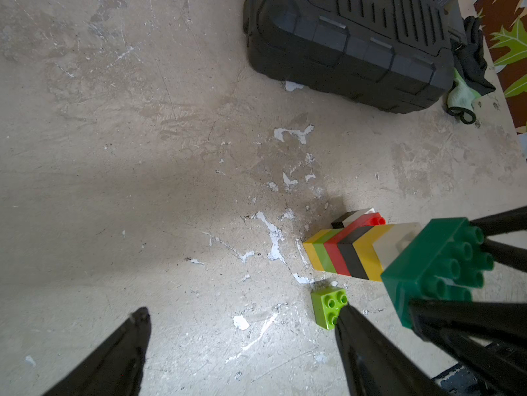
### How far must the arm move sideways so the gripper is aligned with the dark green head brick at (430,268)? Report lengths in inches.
3.5 inches to the right

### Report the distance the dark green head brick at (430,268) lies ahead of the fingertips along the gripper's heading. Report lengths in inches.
0.8 inches

